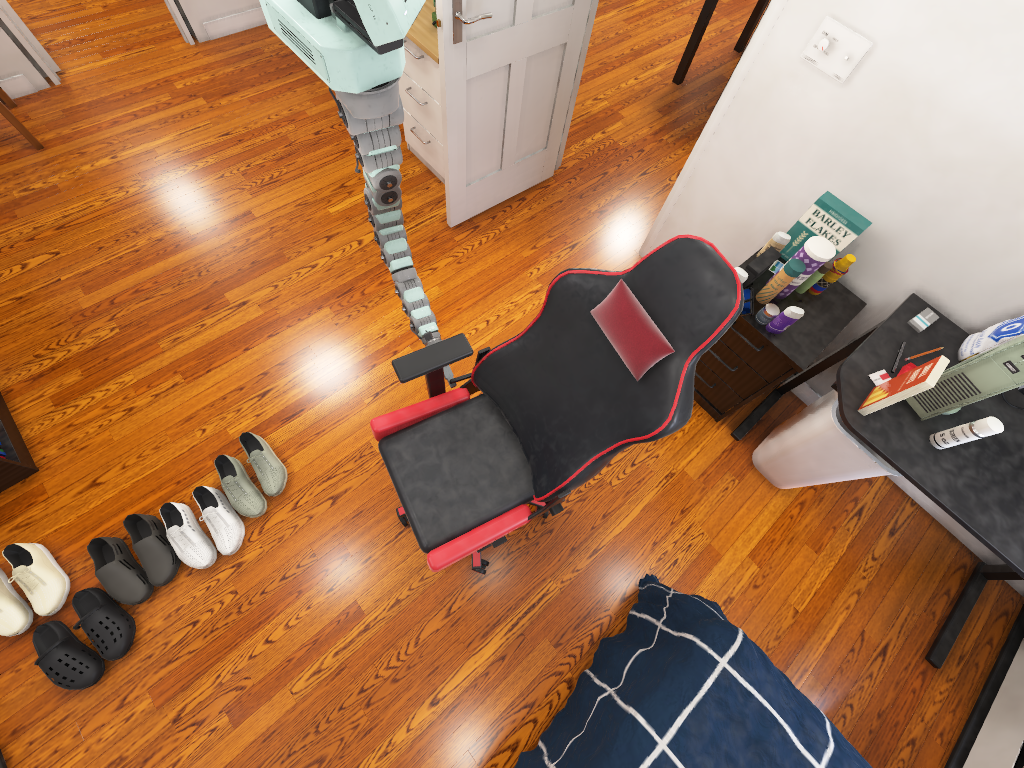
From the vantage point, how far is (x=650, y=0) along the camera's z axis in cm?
375.1

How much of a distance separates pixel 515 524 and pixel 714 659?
0.671 m

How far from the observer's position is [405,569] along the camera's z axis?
5.671 feet

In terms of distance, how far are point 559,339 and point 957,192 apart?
135.1 centimetres

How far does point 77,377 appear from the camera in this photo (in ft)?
6.283

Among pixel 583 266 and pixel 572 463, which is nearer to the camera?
pixel 572 463

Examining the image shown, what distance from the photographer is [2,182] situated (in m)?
2.303

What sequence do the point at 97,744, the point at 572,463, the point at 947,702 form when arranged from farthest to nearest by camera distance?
the point at 947,702, the point at 97,744, the point at 572,463

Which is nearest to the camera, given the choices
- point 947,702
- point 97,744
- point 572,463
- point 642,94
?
point 572,463

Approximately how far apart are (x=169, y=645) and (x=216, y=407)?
2.997 ft

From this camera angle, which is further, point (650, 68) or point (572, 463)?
point (650, 68)

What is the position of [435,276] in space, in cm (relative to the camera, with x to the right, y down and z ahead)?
(-41.1, -57.7, 232.9)

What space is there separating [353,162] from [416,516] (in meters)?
2.271

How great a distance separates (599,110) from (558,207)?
1.013 m

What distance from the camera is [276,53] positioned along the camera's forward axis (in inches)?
116.66

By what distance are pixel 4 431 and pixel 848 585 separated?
11.622 ft

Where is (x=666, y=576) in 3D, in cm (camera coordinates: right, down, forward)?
(64.6, 80.5, 181.5)

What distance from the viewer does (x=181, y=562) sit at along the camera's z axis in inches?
65.43

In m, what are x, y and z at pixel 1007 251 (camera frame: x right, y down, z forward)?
(1.535, -0.410, 1.344)

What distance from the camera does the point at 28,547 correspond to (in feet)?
5.169

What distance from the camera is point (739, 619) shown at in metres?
1.774

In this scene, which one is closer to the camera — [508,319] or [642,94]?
[508,319]

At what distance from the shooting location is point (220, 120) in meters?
2.649
